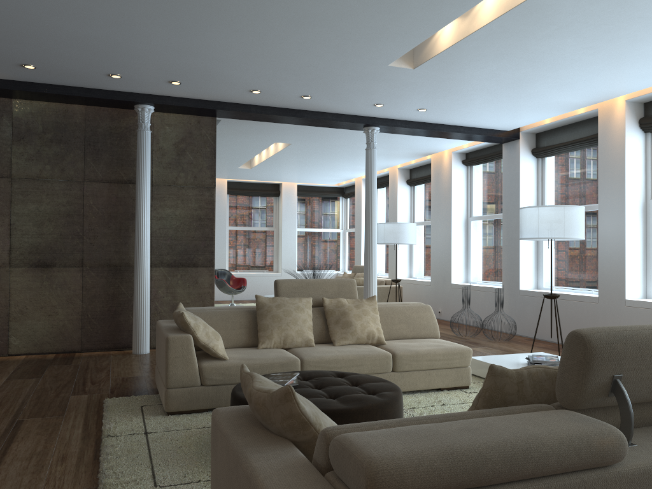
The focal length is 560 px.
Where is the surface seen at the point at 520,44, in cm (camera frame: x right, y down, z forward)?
(168, -173, 487)

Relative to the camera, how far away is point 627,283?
658cm

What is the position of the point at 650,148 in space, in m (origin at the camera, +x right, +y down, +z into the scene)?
(3.83, -1.13, 6.67)

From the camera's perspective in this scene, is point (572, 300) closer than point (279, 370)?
No

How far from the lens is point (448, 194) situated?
10.1 meters

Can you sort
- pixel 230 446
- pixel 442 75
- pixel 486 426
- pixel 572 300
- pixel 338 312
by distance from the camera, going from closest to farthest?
1. pixel 486 426
2. pixel 230 446
3. pixel 338 312
4. pixel 442 75
5. pixel 572 300

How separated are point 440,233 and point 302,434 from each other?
8.88 meters

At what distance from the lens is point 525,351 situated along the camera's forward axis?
6.95 metres

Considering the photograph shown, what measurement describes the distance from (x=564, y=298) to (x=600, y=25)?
3.99m

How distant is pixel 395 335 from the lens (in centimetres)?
519

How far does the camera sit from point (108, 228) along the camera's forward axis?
6716 mm

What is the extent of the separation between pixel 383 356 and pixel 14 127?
4917 millimetres

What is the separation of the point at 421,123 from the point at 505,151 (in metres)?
1.71

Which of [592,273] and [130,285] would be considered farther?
[592,273]

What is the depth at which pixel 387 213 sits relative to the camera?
1315 cm

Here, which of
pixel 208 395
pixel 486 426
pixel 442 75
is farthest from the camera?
pixel 442 75

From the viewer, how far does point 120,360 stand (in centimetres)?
617

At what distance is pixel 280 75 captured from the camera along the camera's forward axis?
5772 millimetres

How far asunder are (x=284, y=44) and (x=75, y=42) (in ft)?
5.97

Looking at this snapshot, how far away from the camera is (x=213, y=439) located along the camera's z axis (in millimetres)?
2059

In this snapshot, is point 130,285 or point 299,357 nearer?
point 299,357

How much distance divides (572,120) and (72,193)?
6.45m

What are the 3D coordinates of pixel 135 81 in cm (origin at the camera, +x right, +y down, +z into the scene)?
(-204, -174, 603)
